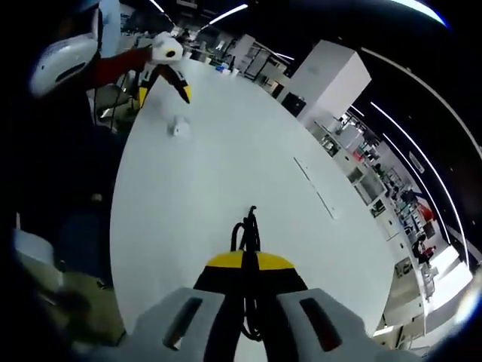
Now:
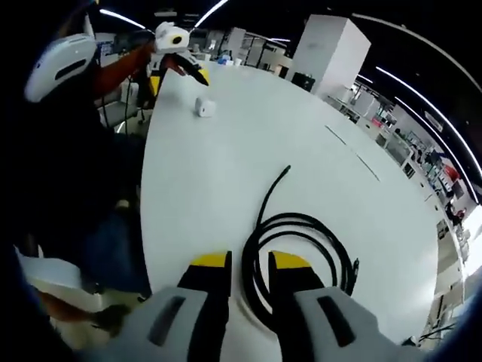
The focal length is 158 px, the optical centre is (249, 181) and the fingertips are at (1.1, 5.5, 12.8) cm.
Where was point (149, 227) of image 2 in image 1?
[117, 226]
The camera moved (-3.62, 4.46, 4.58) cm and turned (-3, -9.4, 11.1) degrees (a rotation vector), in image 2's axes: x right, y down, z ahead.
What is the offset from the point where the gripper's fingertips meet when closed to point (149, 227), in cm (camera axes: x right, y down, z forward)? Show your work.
Same point in image 1: (117, 226)
Lens distortion: too large to triangulate
Depth ≈ 13.5 cm
Right of the camera ≈ -10.4 cm
Down from the camera ≈ 4.8 cm
Offset = (right, down, depth) - fingertips = (-10.4, 4.8, 13.5) - (1.1, 5.5, 12.8) = (-11.5, -0.7, 0.7) cm
Between the fingers? no
